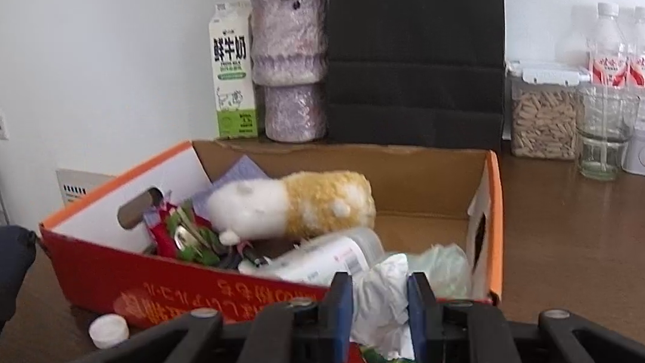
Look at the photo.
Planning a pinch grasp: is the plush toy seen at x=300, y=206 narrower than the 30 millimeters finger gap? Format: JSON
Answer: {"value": false}
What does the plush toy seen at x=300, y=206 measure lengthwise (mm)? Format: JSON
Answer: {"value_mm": 132}
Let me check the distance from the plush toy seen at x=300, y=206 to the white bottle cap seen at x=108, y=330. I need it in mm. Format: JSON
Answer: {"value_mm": 181}
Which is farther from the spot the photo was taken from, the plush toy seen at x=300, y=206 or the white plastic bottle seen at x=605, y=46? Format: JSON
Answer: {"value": "white plastic bottle"}
